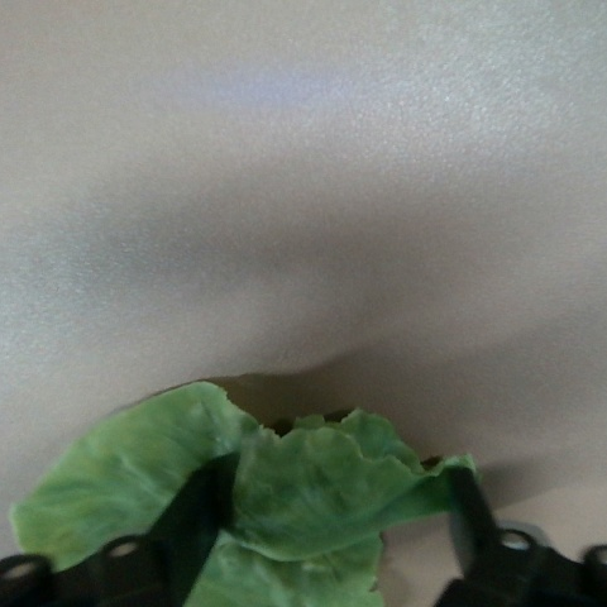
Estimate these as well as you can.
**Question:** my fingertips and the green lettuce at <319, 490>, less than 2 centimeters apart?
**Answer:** No.

